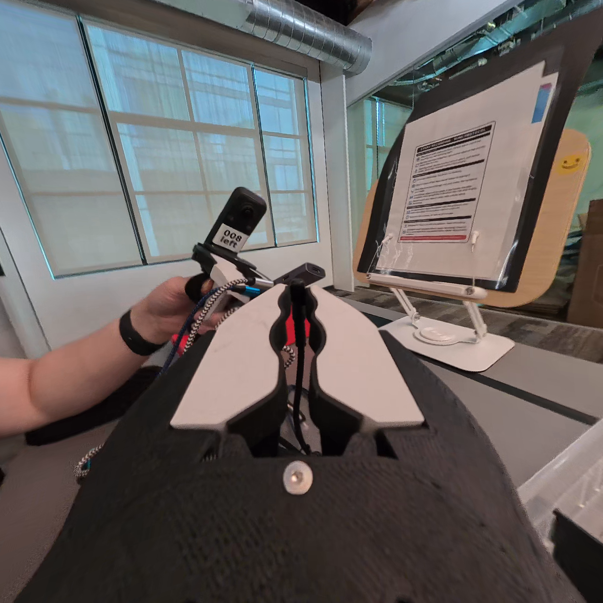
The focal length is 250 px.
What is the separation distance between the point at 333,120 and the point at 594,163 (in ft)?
16.236

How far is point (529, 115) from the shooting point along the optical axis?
339 millimetres

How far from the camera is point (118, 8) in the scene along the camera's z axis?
211.0 centimetres

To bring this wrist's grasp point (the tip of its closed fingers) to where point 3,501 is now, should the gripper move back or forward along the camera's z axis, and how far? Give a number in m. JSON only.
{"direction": "forward", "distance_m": 0.126}

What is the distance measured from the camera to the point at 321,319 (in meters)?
0.101

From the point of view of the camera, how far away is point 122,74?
2277mm

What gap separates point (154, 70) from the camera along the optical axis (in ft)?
7.877

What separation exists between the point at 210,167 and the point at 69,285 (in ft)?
5.920

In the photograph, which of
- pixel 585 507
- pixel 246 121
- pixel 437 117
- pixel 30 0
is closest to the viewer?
pixel 585 507

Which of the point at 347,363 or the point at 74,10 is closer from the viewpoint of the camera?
the point at 347,363

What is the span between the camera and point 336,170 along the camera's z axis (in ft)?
11.312

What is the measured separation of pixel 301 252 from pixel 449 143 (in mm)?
3209

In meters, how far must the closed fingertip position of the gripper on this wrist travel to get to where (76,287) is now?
2.957

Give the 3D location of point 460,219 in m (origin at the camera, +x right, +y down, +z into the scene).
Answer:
(0.253, -0.131, 0.403)

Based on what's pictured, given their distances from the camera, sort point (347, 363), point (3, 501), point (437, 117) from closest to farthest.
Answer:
point (347, 363) < point (3, 501) < point (437, 117)

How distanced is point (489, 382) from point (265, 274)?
3.090m

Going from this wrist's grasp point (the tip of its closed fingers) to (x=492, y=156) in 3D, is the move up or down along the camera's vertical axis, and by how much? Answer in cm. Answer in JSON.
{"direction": "up", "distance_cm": 20.6}

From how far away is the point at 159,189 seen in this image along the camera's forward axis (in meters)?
2.587

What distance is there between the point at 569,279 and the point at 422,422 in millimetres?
3532

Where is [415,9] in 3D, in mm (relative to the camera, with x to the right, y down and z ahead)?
(1058, -2701, 2338)

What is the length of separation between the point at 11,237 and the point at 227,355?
3.040 meters

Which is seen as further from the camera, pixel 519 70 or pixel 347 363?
pixel 519 70

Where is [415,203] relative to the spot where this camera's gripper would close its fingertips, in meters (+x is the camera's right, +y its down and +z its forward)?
(0.213, -0.175, 0.324)

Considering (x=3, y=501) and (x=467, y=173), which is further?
(x=467, y=173)

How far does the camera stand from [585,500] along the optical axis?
17.0 centimetres

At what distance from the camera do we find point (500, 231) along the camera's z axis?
1.174ft

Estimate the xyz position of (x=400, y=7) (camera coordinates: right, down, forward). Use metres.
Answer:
(0.957, -2.829, 2.436)
